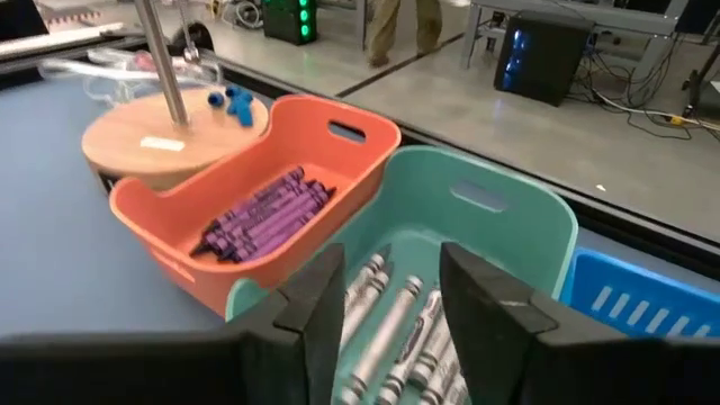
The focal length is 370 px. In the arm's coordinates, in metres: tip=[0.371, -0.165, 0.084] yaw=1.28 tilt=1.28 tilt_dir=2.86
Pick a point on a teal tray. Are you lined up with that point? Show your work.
Teal tray: pixel (512, 219)
Spot straight below the gripper: (383, 393)
Error right in the image ≈ 0.074 m
Error up in the image ≈ 0.080 m
Image right, in the arm's axes = (cos(yaw), sin(yaw)) = (cos(1.28), sin(1.28)) = (0.287, 0.958)
Image up, in the arm's axes = (-sin(yaw), cos(yaw)) = (-0.958, 0.287)
Move = error right * image right + error up * image up = 0.074 * (0.287, 0.958) + 0.080 * (-0.958, 0.287) = (-0.055, 0.094) m
New position = tip + move = (0.371, -0.165) + (-0.055, 0.094) = (0.316, -0.071) m
Length of the move = sqrt((-0.055)^2 + 0.094^2) = 0.109 m
Lined up (within 0.02 m)? 0.109 >= 0.02, so no
